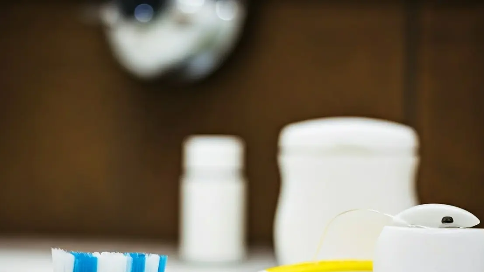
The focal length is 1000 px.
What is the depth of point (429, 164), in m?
0.454
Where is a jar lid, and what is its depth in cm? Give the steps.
Location: (348, 136)
Endpoints: (280, 136), (418, 137)
Span in the image = sqrt((418 - 280)^2 + (137 - 136)^2) = 138 px
Real span: about 4.8 cm
Depth = focal length * real span / span in the image = 1000 * 4.8 / 138 = 34.8 cm
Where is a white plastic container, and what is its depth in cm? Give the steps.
Location: (341, 182)
Endpoints: (276, 254), (399, 124)
Span in the image = sqrt((399 - 276)^2 + (254 - 124)^2) = 179 px
Real span: about 6.2 cm
Depth = focal length * real span / span in the image = 1000 * 6.2 / 179 = 34.6 cm
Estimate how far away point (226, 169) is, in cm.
39.7
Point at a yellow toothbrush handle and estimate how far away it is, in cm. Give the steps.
Location: (322, 268)
Endpoints: (266, 270), (372, 265)
Span in the image = sqrt((372 - 266)^2 + (270 - 265)^2) = 106 px
Real span: about 3.3 cm
Depth = focal length * real span / span in the image = 1000 * 3.3 / 106 = 31.1 cm
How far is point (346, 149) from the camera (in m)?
0.343
